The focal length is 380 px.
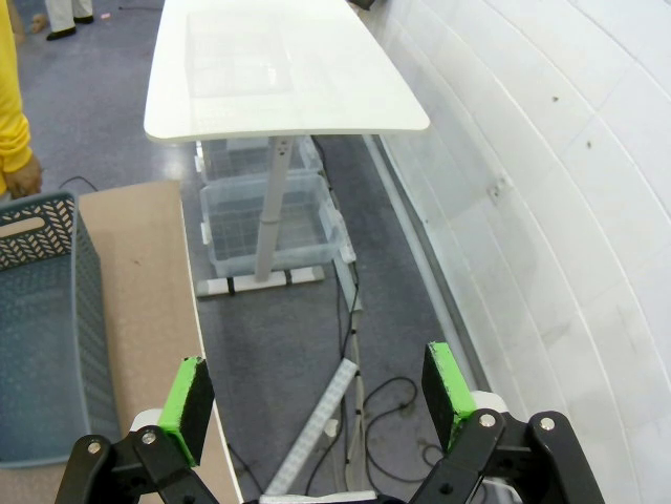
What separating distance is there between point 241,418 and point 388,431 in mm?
523

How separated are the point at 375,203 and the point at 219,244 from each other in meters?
0.77

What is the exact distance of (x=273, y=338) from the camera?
1.37 meters

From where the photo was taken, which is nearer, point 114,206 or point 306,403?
point 114,206

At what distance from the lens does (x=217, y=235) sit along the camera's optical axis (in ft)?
4.79

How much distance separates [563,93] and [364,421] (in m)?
1.25

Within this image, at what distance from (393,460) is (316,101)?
3.856ft

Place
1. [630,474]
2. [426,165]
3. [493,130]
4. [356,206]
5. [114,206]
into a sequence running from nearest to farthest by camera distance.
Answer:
[114,206] < [630,474] < [493,130] < [426,165] < [356,206]

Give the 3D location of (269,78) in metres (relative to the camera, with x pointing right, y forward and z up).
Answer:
(-0.141, 0.747, 0.390)

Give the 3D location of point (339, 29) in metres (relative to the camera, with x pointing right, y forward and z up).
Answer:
(0.010, 0.941, 0.649)

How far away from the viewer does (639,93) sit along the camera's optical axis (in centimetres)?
64.9

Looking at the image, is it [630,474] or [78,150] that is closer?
[630,474]

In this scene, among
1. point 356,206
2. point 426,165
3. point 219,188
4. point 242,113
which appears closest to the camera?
point 242,113

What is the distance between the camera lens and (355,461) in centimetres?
120.0

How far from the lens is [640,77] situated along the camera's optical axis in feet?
2.07

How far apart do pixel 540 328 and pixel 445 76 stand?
3.359 feet

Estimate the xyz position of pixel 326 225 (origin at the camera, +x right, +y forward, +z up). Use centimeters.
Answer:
(-3.8, 160.3, 14.8)

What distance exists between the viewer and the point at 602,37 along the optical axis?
2.283 feet

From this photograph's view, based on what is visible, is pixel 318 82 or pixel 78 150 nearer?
pixel 318 82

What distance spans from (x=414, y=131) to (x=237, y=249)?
0.92 m

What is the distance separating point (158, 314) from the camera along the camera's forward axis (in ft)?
1.47

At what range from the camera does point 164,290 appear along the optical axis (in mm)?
467

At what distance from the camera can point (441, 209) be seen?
156.6 cm
